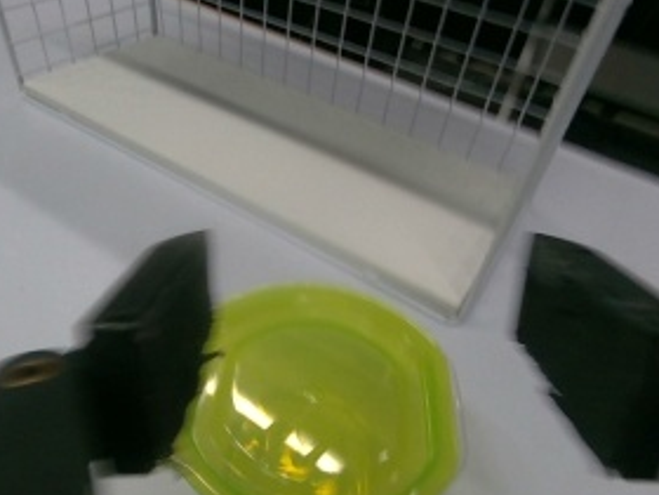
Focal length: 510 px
Query: I'm trying to figure out if the surface at (121, 335) or the yellow-green lid at (323, 423) is closer to the camera. Which?
A) the surface at (121, 335) B) the yellow-green lid at (323, 423)
Result: A
Query: I'm trying to tell which is farther from the camera, the surface at (5, 86) or the surface at (634, 62).
A) the surface at (634, 62) B) the surface at (5, 86)
Result: A
Query: 10 centimetres — is the surface at (410, 251) closer than that to the camera?
A) Yes B) No
Result: B
Query: What's the depth of the surface at (231, 472) in this frame?
A) 35.3 centimetres B) 76.0 centimetres C) 16.4 centimetres
Result: C
